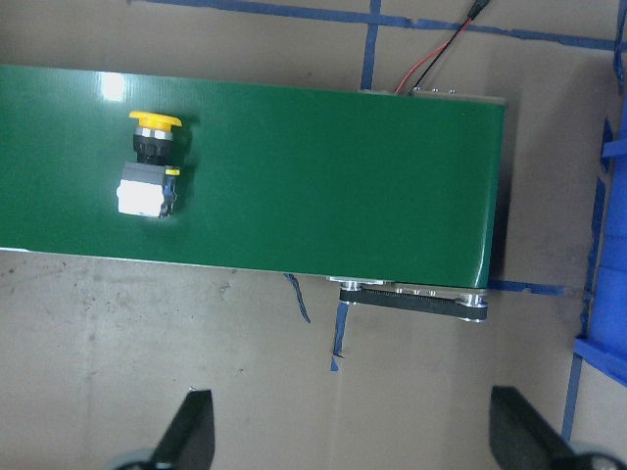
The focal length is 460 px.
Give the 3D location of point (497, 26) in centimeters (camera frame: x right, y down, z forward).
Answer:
(17.3, -19.8, 43.2)

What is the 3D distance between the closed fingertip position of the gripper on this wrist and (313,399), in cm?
31.6

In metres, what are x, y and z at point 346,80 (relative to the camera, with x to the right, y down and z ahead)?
(0.029, -0.148, 0.436)

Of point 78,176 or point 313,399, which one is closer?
point 78,176

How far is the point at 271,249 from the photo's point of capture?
1.237 feet

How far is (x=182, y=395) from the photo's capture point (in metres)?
0.46

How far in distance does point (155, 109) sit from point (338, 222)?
6.94 inches

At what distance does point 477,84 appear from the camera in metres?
0.44

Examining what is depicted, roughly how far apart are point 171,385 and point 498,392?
38.9 centimetres

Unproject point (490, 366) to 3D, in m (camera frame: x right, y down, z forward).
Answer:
(0.174, 0.131, 0.454)

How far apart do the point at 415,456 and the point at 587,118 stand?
374mm

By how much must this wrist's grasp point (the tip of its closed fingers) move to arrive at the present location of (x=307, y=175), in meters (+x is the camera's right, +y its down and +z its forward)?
(-0.019, -0.106, 0.214)

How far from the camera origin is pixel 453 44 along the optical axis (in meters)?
0.43

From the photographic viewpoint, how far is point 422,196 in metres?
0.37

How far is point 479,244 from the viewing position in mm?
376

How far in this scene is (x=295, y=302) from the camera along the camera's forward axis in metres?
0.45

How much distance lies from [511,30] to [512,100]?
0.214ft

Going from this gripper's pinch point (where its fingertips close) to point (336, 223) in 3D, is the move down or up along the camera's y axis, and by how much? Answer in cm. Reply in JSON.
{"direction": "up", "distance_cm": 6.7}

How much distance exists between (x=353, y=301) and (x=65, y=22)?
0.38m

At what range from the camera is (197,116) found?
1.222 ft

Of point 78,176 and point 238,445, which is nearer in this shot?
point 78,176

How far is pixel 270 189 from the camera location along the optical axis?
0.38m

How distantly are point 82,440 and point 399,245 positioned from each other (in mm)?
375

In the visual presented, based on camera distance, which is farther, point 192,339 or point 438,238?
point 192,339

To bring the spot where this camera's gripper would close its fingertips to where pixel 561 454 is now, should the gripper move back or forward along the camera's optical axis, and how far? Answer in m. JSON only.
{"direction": "back", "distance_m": 0.051}
